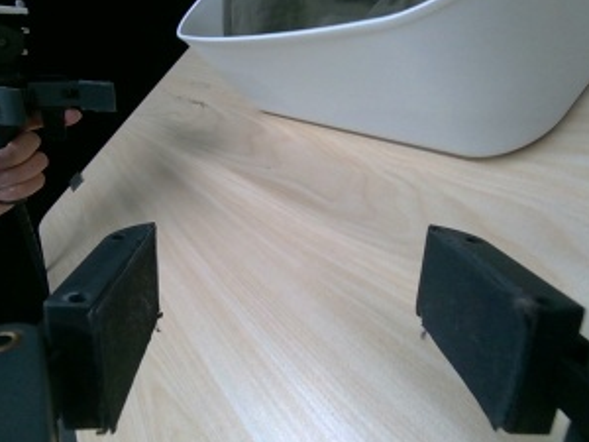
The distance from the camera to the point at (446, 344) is 0.09 meters.
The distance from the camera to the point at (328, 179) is 0.28 meters.
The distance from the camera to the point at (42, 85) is 0.34 meters.
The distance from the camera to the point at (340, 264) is 0.23 meters.
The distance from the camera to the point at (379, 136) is 0.26 meters.
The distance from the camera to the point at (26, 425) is 0.05 meters.
